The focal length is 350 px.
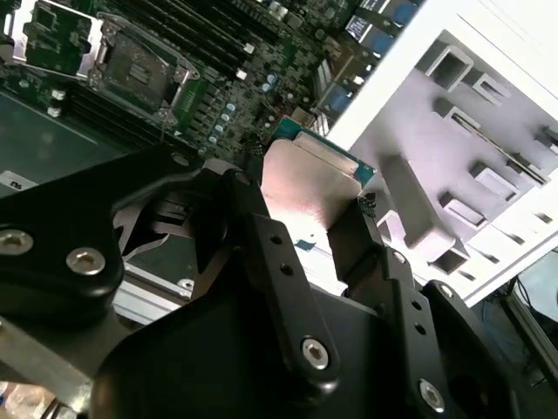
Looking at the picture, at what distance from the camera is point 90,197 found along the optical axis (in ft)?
0.253

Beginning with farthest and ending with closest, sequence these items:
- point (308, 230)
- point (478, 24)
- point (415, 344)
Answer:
point (478, 24) → point (308, 230) → point (415, 344)

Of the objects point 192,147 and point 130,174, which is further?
point 192,147

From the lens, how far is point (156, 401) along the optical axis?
51 millimetres

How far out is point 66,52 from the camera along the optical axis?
0.330 meters

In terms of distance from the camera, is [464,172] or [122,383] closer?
[122,383]

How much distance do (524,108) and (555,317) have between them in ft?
5.311

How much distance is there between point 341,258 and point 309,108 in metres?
0.214

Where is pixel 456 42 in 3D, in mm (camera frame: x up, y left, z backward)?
(156, -168, -322)

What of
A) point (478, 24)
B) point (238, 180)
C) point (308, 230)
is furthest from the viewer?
point (478, 24)

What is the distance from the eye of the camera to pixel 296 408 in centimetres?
6.0

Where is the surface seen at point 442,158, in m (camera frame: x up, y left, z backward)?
(0.055, -0.183, -0.382)

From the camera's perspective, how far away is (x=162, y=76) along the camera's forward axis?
1.100 ft

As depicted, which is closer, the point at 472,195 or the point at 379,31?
the point at 379,31

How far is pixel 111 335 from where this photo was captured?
0.063 m

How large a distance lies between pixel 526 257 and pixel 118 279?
53.8cm

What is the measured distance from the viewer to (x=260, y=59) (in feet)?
1.050

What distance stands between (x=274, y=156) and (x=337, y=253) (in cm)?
4.8

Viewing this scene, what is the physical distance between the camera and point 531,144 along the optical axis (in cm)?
36.7

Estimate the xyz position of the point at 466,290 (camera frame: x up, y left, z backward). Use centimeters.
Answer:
(-11.9, -27.2, -49.5)

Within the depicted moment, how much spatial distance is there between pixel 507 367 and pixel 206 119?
0.328m

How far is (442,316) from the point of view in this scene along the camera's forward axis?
0.339ft

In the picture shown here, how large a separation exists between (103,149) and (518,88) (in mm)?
432
